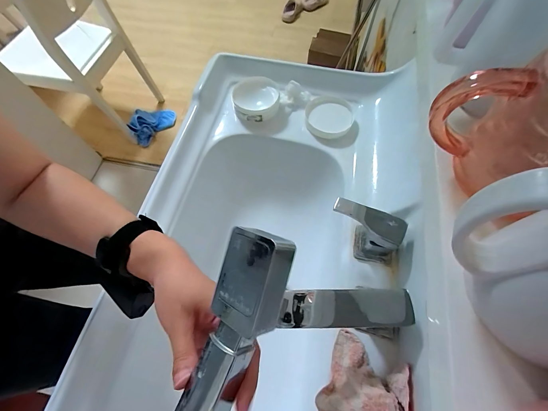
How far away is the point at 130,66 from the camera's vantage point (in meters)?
1.460

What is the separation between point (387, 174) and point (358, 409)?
442 mm

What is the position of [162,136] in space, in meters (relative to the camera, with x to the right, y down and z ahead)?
(-0.647, -0.398, 1.457)

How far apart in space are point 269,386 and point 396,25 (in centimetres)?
120.5

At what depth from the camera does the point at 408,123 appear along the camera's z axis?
514mm

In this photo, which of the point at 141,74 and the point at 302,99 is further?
the point at 141,74

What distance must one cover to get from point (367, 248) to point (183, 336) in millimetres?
323

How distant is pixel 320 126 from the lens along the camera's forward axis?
20.69 inches

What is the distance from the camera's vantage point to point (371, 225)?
362mm

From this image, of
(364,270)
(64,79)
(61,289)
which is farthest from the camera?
(64,79)

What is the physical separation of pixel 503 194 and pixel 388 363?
370mm

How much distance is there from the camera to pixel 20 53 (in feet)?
3.187

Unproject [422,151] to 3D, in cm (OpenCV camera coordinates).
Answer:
(30.7, -11.1, 52.3)

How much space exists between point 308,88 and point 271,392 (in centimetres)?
61.0

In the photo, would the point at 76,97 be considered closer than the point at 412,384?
No

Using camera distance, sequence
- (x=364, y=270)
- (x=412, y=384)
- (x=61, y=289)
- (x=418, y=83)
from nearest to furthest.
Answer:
(x=412, y=384) → (x=364, y=270) → (x=418, y=83) → (x=61, y=289)

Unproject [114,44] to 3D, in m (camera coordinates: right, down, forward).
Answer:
(-0.770, -0.776, 1.214)

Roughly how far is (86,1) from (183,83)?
61.9 cm

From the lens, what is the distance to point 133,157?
4.735 ft

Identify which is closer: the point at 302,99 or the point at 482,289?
the point at 482,289

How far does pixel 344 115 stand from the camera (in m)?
0.544

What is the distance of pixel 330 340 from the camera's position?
426 millimetres

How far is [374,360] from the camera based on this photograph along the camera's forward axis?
0.370 metres
